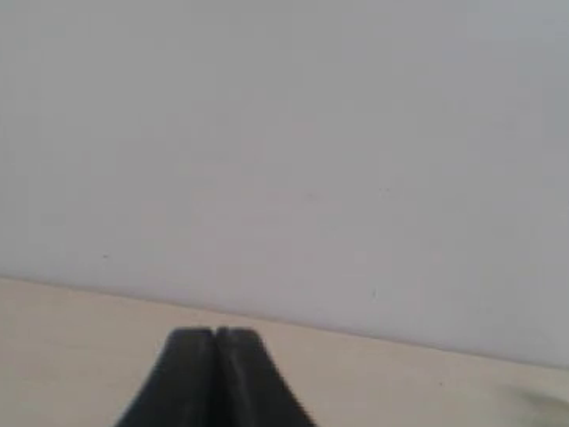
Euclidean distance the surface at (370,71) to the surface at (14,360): 37 centimeters
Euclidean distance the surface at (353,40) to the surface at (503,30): 12 centimeters
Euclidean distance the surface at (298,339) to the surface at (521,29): 33 centimeters
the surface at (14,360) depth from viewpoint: 57 centimeters
